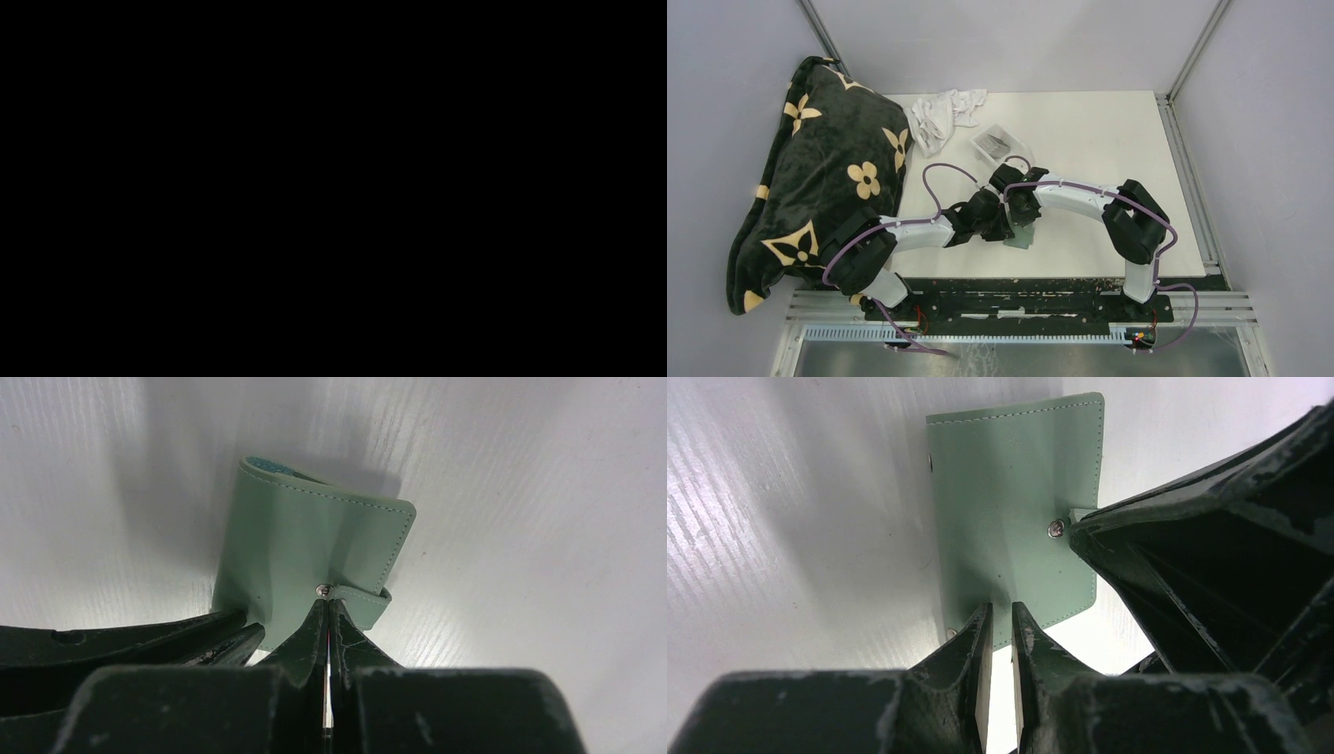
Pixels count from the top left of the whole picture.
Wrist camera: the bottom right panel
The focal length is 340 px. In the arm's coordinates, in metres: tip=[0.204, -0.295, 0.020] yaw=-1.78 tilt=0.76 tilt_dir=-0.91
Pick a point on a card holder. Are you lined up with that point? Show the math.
Card holder: pixel (1013, 511)
Going straight down, the gripper lands at: (986, 597)
Offset right in the picture ≈ 0.006 m
Offset up in the picture ≈ 0.042 m
Picture right, in the arm's axes = (cos(yaw), sin(yaw)) = (cos(-1.78), sin(-1.78)) = (-0.208, -0.978)
Picture up, in the arm's axes = (-sin(yaw), cos(yaw)) = (0.978, -0.208)
Move = offset right × picture right + offset up × picture up = 0.006 × (-0.208, -0.978) + 0.042 × (0.978, -0.208) = (0.040, -0.015) m
New position = tip + move = (0.204, -0.295) + (0.040, -0.015) = (0.244, -0.310) m
Distance to move = √(0.040² + (-0.015)²) = 0.043 m
Lined up (within 0.02 m)? 0.043 ≥ 0.02, so no
